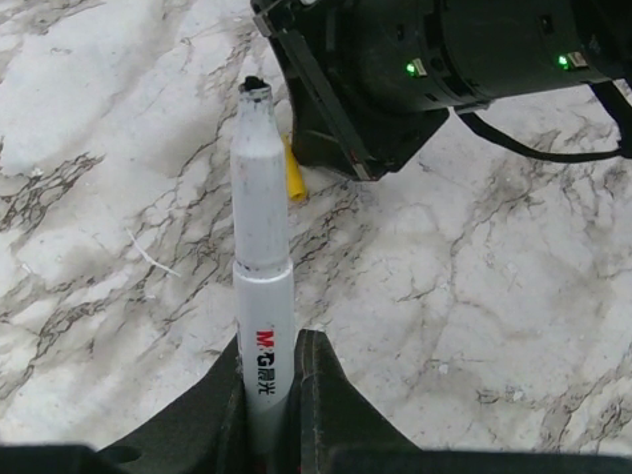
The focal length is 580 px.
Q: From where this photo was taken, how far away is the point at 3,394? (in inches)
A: Relative to the camera, the point at 3,394 sits at a depth of 10.9 inches.
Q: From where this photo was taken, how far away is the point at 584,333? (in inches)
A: Relative to the camera, the point at 584,333 sits at a depth of 13.7 inches.
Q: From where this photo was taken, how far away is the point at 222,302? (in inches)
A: Relative to the camera, the point at 222,302 sits at a depth of 12.5 inches.
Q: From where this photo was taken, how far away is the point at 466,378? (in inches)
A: Relative to the camera, the point at 466,378 sits at a depth of 12.7 inches.
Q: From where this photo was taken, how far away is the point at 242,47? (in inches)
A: Relative to the camera, the point at 242,47 sits at a depth of 15.5 inches.
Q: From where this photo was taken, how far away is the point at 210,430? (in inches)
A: Relative to the camera, the point at 210,430 sits at a depth of 3.2 inches.
